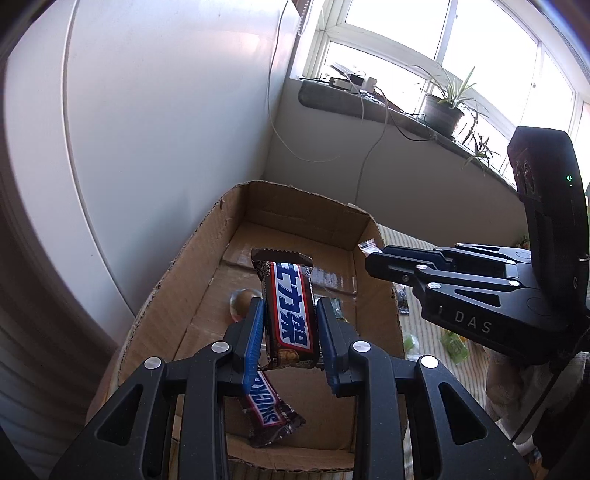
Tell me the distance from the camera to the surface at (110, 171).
~11.4 centimeters.

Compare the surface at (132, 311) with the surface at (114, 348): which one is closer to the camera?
The surface at (114, 348).

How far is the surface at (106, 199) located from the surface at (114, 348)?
~12.8 centimeters.

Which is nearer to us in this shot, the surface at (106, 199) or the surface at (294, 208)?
The surface at (106, 199).

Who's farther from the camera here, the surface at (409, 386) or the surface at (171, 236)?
The surface at (171, 236).

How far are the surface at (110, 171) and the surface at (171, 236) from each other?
~13.2 centimeters.

